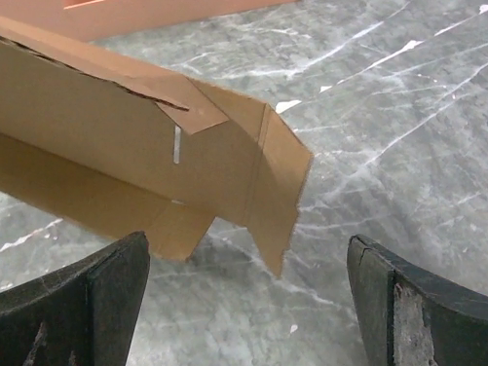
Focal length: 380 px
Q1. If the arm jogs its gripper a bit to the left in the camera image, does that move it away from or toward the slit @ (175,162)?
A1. toward

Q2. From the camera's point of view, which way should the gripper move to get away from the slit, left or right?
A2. right

